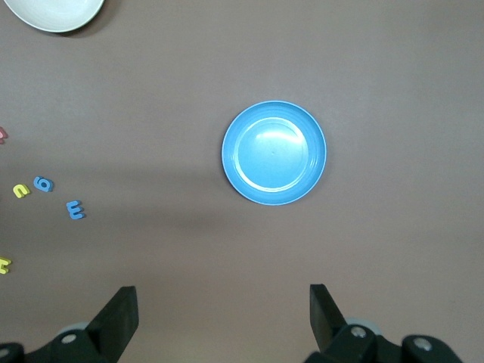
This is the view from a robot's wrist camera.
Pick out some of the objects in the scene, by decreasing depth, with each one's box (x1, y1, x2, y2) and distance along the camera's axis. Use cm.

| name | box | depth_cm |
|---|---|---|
| yellow letter | [13, 185, 30, 198] | 58.1 |
| blue plate | [222, 101, 327, 206] | 57.1 |

